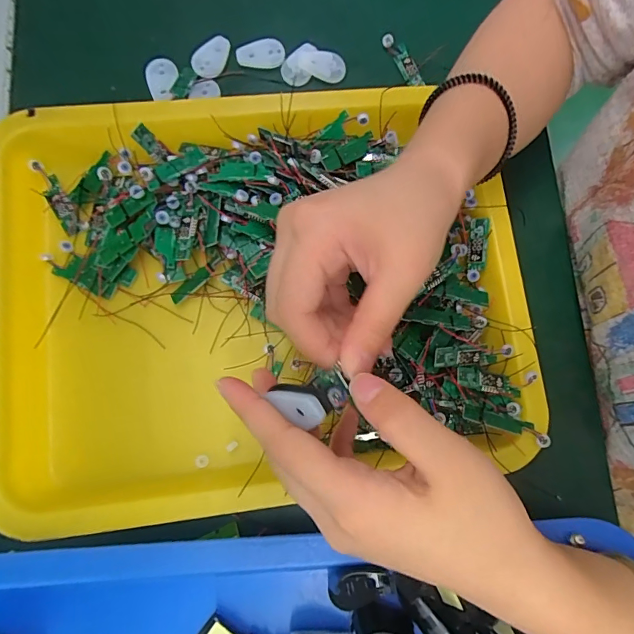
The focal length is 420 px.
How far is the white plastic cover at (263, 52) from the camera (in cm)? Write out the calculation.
Edges: (235, 53), (285, 53)
True size ≈ 3.8 cm
Apparent size = 285 − 235 = 50 px
Distance from the camera = focal length × true size ÷ apparent size = 420 × 3.8 ÷ 50 = 31.9 cm
